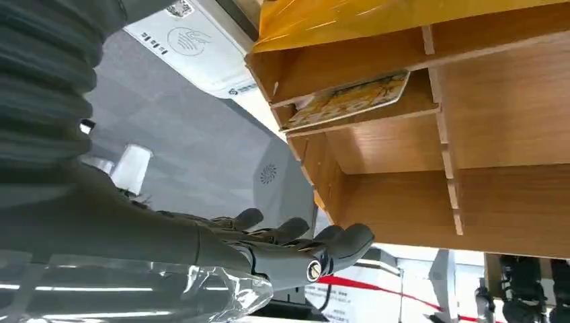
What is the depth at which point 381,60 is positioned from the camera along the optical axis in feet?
0.51

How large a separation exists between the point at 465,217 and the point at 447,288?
3269 millimetres

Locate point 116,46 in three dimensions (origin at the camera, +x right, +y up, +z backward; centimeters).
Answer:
(-80.7, 56.0, -137.5)

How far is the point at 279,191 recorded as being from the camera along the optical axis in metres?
1.14

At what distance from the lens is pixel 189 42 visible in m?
0.23

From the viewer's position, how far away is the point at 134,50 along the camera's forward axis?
1381 millimetres

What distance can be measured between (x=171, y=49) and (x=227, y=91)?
0.06 m

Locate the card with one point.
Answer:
[349,99]

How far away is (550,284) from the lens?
1.54 m

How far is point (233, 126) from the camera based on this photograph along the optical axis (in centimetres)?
192.6

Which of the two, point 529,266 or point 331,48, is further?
point 529,266

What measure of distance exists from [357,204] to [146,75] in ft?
5.27

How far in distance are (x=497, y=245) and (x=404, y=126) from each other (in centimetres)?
10.2

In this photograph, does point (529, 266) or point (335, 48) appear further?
point (529, 266)

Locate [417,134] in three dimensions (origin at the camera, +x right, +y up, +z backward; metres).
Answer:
(0.101, 0.022, -0.222)

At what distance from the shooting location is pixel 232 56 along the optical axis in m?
0.23

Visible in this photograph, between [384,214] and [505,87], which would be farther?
[384,214]

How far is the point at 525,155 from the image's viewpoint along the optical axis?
20.3cm
